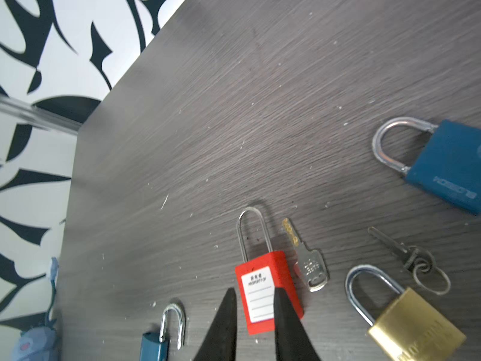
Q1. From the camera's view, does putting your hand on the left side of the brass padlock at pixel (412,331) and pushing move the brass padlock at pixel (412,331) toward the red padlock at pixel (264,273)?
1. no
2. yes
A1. 1

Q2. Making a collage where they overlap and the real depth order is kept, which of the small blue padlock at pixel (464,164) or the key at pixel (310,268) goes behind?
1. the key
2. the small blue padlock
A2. 1

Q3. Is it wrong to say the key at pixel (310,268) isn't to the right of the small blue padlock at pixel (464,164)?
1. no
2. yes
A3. 1

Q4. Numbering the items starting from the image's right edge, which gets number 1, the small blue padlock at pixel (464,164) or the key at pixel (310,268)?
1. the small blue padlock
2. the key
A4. 1

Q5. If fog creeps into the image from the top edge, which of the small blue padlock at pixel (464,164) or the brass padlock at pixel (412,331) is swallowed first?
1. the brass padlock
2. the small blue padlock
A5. 2

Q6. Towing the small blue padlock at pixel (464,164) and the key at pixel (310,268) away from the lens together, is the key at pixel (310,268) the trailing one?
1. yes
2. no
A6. 2

